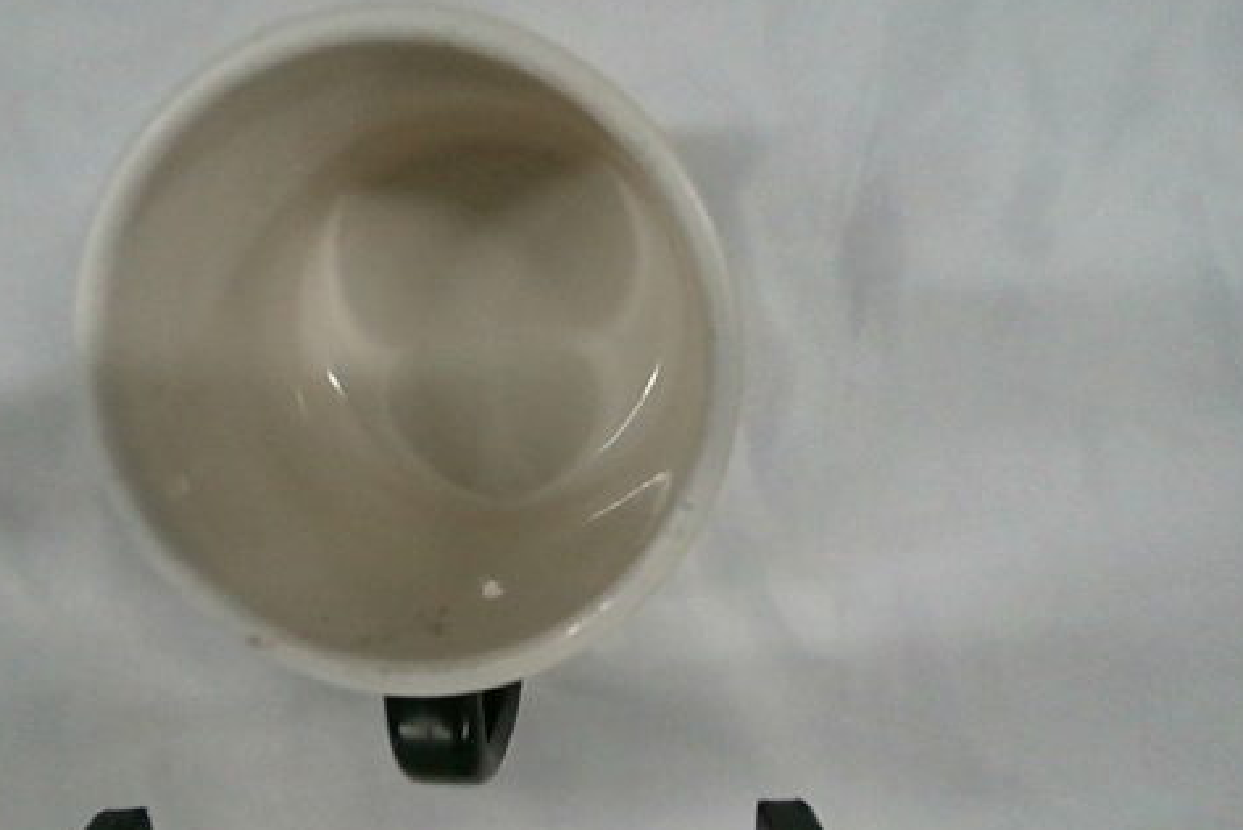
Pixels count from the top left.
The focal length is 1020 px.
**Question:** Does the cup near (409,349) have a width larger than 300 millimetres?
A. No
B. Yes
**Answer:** A

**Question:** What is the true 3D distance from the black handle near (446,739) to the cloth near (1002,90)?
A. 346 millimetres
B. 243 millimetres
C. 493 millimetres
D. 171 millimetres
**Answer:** D

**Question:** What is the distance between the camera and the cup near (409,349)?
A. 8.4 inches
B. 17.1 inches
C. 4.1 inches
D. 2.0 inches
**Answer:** A

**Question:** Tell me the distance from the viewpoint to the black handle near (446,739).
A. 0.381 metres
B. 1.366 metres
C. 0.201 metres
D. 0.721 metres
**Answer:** C

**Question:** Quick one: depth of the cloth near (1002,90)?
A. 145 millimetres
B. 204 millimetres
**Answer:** B

